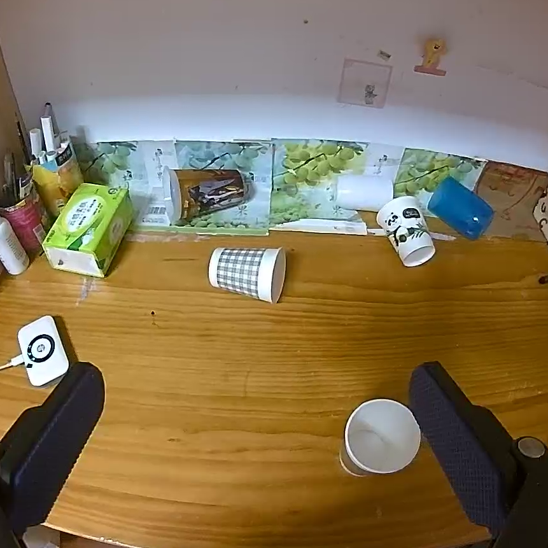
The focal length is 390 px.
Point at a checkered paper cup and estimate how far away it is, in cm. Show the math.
Position in the image: (245, 272)
Edge pixels: (244, 295), (249, 248)
Apparent size = sqrt((249 - 244)^2 + (295 - 248)^2) = 47 px
Physical size ≈ 5.8 cm
Distance = focal length * physical size / apparent size = 390 * 5.8 / 47 = 48.1 cm
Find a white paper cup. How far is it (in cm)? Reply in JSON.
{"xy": [380, 438], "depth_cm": 32.4}
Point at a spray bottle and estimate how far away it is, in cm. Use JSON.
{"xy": [4, 239], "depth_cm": 48.5}
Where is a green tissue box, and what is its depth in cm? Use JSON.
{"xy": [88, 230], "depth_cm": 50.6}
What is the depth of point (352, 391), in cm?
42.3
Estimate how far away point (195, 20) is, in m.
0.447
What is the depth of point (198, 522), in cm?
32.5
